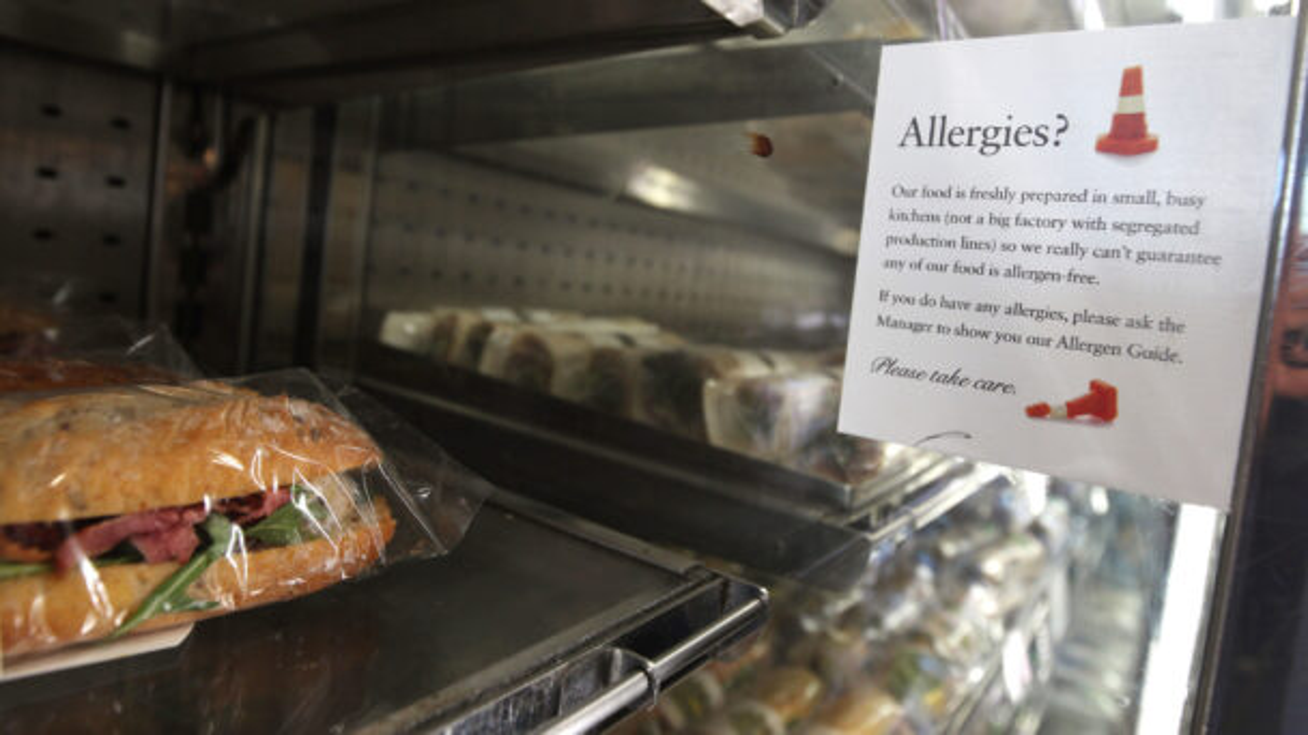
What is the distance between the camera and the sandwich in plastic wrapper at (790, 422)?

0.554 meters

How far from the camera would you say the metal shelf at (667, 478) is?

0.565 meters

